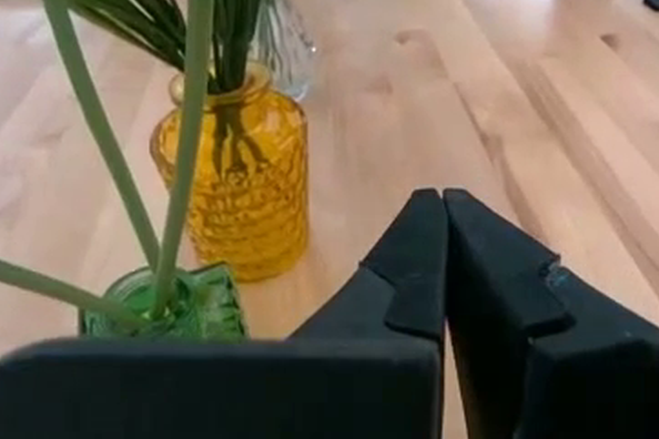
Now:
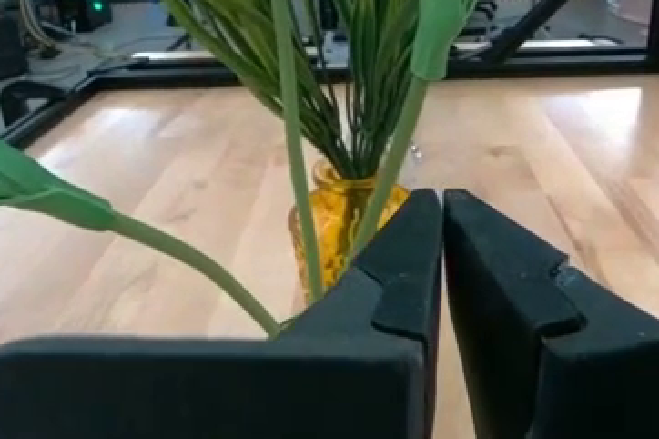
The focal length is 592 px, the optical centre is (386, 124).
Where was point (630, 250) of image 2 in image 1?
[537, 138]
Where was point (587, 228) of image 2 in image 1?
[493, 117]
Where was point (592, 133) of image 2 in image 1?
[504, 12]
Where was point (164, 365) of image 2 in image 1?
on the gripper
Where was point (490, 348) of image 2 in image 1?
on the gripper
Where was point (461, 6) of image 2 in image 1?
out of view
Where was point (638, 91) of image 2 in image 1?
out of view
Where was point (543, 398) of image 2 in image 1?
on the gripper
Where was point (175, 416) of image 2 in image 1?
on the gripper
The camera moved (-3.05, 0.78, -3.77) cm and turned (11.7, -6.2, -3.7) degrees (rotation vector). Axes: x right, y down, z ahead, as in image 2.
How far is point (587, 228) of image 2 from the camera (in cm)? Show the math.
Match in image 1: (493, 117)
Lens distortion: small
Without the rotation = (493, 117) rotated by (-11.7, 6.2, 3.7) degrees = (560, 250)
Shift in x = 560 - 587 = -27 px
Pixels from centre = 560 - 386 = 174 px
Depth = (focal length * move right - pixels from centre * move ahead) / shift = (592 * (-3.05) - 174 * (-3.77)) / (-27) = (-1805.6 - (-655.98)) / (-27) = -1149.62 / (-27) = 42.6 cm
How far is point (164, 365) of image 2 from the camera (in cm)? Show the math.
Match in image 1: it moves with the camera, so can't triangulate
Depth ~ 3.5 cm
